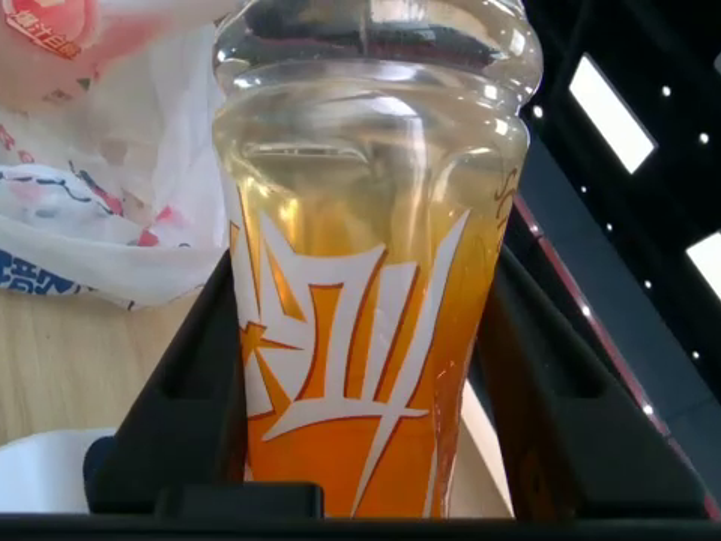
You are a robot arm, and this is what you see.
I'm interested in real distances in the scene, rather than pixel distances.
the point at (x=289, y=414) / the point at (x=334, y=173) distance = 4.1 cm
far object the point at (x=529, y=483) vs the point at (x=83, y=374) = the point at (x=83, y=374)
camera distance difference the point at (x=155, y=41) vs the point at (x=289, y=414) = 20.1 cm
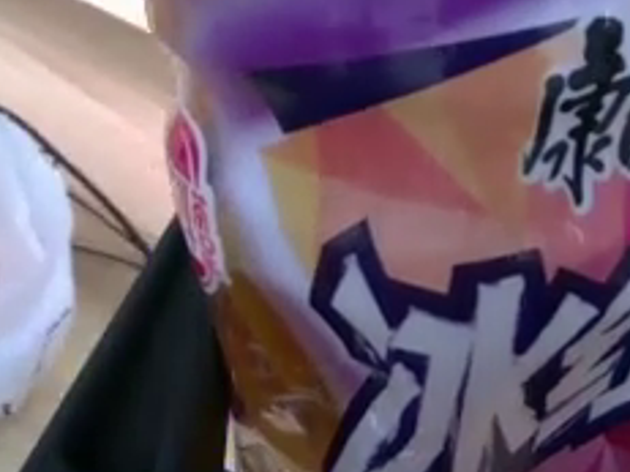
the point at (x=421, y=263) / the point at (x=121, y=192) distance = 64.7 cm
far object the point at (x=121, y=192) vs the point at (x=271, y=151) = the point at (x=121, y=192)
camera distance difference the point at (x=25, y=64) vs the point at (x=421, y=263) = 64.7 cm
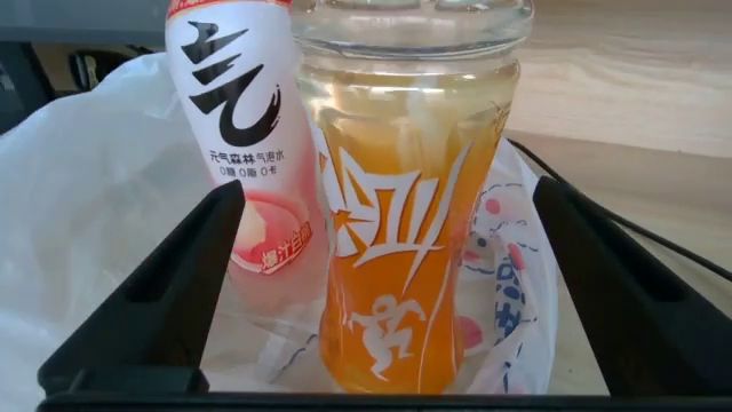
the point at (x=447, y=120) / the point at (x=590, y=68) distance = 42.4 cm
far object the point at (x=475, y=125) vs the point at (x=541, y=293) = the point at (x=541, y=293)
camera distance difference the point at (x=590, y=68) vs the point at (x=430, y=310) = 27.7 cm
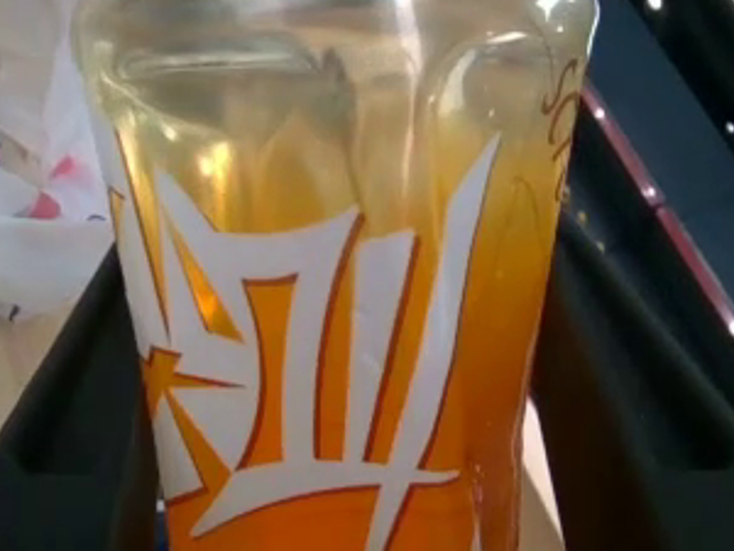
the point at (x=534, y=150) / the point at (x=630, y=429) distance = 3.0 cm
